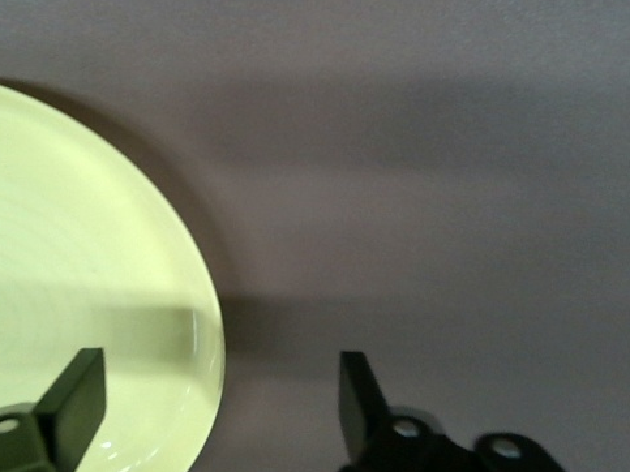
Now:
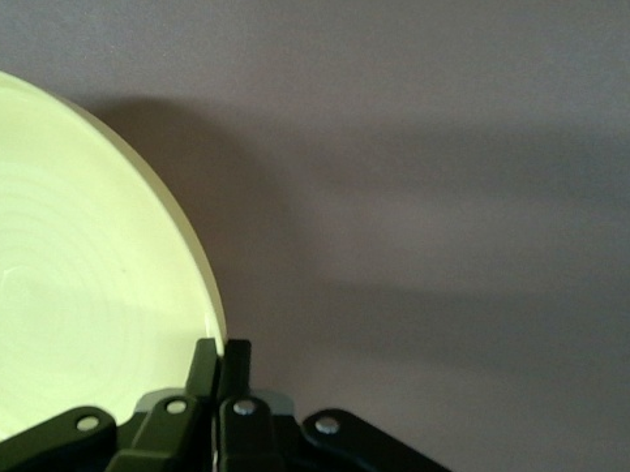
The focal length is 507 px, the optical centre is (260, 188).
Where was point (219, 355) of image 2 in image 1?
on the gripper
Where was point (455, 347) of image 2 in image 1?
[386, 263]
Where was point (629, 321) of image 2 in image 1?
[593, 213]
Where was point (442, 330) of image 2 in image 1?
[369, 242]
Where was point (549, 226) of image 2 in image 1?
[502, 92]
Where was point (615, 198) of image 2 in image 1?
[582, 51]
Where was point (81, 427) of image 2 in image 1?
on the gripper
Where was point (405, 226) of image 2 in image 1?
[315, 100]
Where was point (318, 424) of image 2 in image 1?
on the gripper
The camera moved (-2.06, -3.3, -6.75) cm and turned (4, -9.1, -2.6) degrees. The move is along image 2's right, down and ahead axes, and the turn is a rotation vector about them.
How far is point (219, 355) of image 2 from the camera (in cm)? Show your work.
Same point in image 1: it moves with the camera, so can't triangulate
Estimated depth ≈ 14.7 cm
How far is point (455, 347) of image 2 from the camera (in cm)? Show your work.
Same point in image 1: (386, 263)
Lens distortion: small
Corrected for the turn = (386, 263) rotated by (-4, 9.1, 2.6) degrees = (474, 313)
Disparity in y = 313 − 347 = -34 px
Pixels from centre = 313 − 188 = 125 px
Depth = (focal length × move down − pixels from centre × move ahead) ÷ disparity = (507 × (-3.3) − 125 × (-6.75)) ÷ (-34) = (-1673.1 − (-843.75)) ÷ (-34) = -829.35 ÷ (-34) = 24.4 cm
